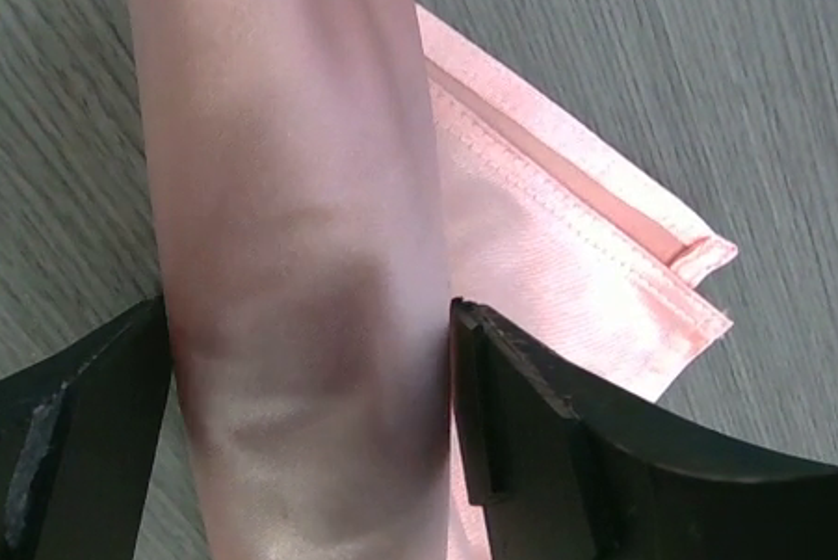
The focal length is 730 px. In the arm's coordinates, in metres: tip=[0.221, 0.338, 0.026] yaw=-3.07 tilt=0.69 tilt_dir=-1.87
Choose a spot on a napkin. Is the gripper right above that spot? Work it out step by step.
Napkin: at (298, 255)
Going straight down, the gripper lands at: (307, 323)
Gap right in the picture ≈ -0.009 m
Gap up in the picture ≈ 0.023 m
Picture right, in the arm's axes = (cos(yaw), sin(yaw)) = (cos(-3.07), sin(-3.07)) = (-0.997, -0.072)
Picture up, in the arm's axes = (-sin(yaw), cos(yaw)) = (0.072, -0.997)
Move = gap right · picture right + gap up · picture up = -0.009 · (-0.997, -0.072) + 0.023 · (0.072, -0.997) = (0.011, -0.022) m
Target = tip + move = (0.221, 0.338) + (0.011, -0.022) = (0.232, 0.316) m
Length of the move = √(0.011² + (-0.022)²) = 0.025 m
Lined up (within 0.02 m)? 0.025 ≥ 0.02, so no
